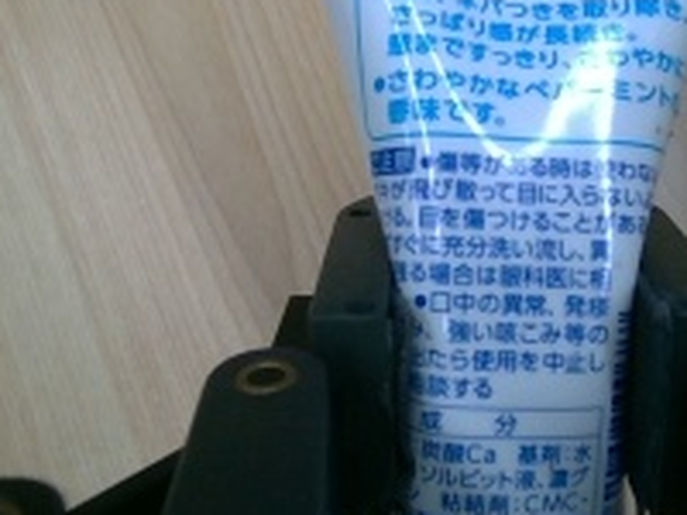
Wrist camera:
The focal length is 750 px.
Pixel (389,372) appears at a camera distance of 7.6 cm.
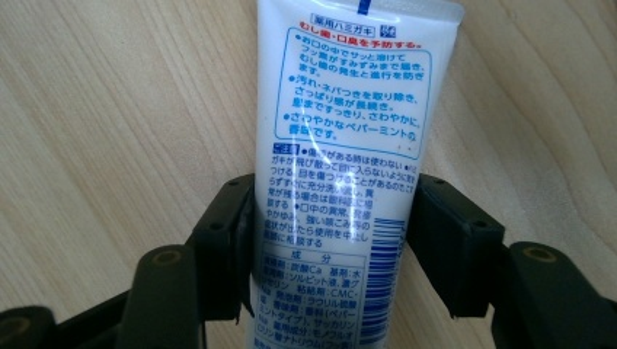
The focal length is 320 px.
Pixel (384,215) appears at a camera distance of 7.6 cm.
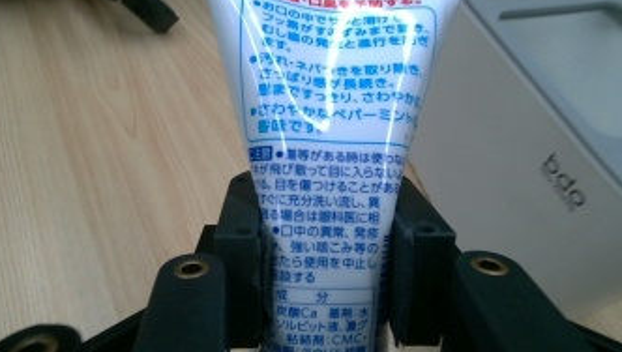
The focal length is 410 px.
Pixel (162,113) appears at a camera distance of 27.8 cm.
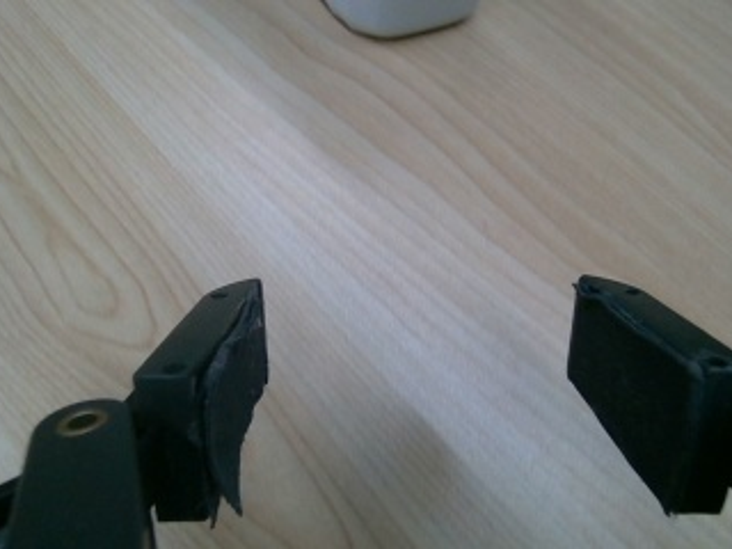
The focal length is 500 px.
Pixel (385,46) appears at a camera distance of 20.2 cm.
